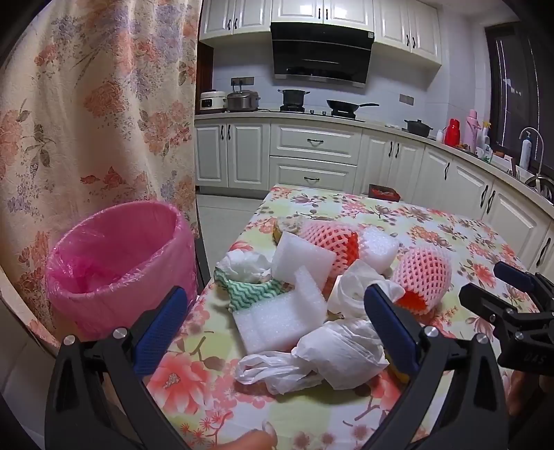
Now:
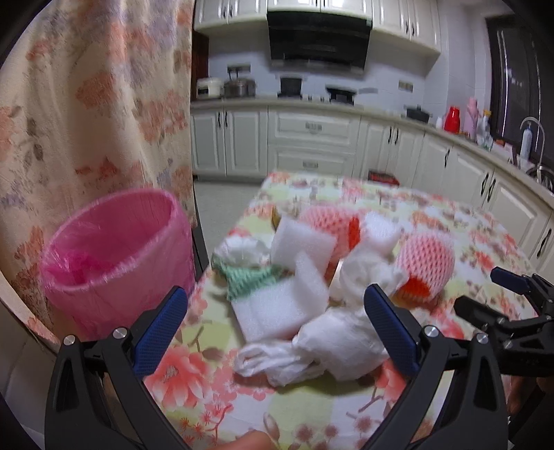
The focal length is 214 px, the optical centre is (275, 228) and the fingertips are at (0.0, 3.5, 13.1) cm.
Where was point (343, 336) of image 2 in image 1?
[341, 347]
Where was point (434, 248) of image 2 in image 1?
[431, 262]
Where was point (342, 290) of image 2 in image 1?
[340, 305]
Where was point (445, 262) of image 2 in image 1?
[441, 276]
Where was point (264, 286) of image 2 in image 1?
[265, 299]
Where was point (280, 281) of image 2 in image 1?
[281, 295]
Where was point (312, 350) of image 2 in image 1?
[311, 360]
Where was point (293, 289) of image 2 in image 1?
[293, 302]
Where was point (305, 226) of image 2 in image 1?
[305, 242]
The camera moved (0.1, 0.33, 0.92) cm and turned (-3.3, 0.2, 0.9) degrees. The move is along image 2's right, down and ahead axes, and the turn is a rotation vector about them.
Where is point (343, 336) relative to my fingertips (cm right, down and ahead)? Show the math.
In image 1: (341, 347)
Lens distortion: too large to triangulate
Estimated depth ≈ 14.9 cm
Right of the camera ≈ 5.4 cm
Down from the camera ≈ 8.6 cm
Offset = (right, down, depth) - fingertips = (5.4, 8.6, 14.9) - (0.0, 3.5, 13.1) = (5.4, 5.1, 1.8) cm
Between the fingers? no
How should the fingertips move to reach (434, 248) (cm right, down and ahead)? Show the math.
In image 1: (431, 262)
Lens distortion: too large to triangulate
Estimated depth ≈ 21.9 cm
Right of the camera ≈ 20.5 cm
Down from the camera ≈ 2.6 cm
Offset = (right, down, depth) - fingertips = (20.5, 2.6, 21.9) - (0.0, 3.5, 13.1) = (20.5, -0.9, 8.8) cm
Between the fingers? no
